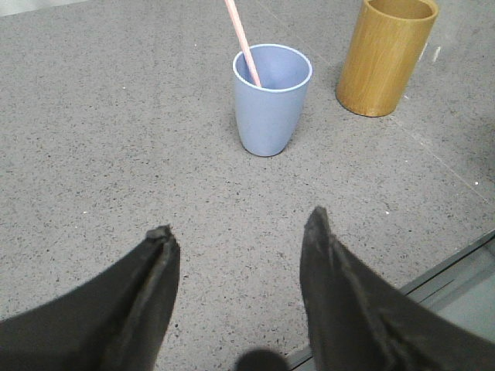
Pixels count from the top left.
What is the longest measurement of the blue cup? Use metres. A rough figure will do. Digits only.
0.12
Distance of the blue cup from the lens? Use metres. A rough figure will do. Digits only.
0.37
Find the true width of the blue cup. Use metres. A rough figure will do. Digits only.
0.07
